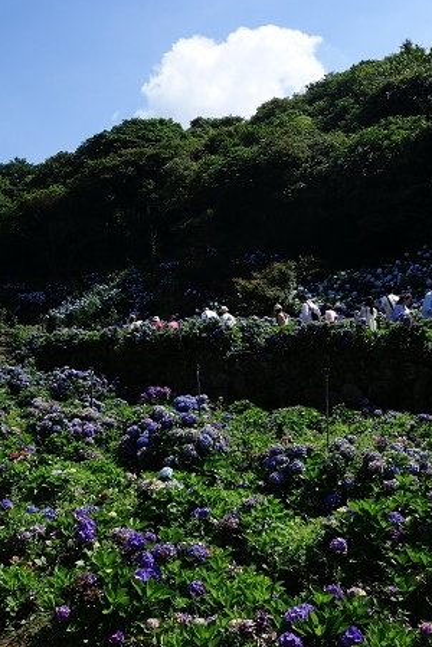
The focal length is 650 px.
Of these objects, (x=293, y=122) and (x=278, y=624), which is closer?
(x=278, y=624)

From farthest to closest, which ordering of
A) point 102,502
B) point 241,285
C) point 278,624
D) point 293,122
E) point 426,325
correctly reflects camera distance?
point 293,122 > point 241,285 > point 426,325 > point 102,502 > point 278,624

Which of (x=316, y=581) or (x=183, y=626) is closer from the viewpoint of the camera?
(x=183, y=626)

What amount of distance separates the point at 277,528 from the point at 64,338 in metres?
9.47

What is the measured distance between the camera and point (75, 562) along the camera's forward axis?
4.30 meters

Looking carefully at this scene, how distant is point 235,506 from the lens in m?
4.91

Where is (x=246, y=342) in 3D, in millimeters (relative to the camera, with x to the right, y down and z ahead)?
(504, 317, 10589)

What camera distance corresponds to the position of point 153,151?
26.8 meters

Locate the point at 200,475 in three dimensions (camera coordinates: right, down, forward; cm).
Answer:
(-14, 139, 592)

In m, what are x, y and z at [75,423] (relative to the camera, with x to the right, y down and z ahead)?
(-1.64, 1.17, 7.58)

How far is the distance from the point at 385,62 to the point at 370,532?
2773 cm

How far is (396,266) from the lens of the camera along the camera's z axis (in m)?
15.7

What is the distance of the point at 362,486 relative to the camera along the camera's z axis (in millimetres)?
5191

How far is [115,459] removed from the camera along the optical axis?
6859 mm

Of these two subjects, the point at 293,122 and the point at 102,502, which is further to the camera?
the point at 293,122

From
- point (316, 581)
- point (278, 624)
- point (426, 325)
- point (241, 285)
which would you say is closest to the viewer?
point (278, 624)

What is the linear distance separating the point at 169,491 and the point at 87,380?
5.86 metres

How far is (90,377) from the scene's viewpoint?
11.0 metres

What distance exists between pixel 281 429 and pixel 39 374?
528 cm

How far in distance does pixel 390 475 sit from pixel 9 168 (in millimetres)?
49934

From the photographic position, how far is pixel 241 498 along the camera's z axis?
5.22 metres

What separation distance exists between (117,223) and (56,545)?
73.5ft

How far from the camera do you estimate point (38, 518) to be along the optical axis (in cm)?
504
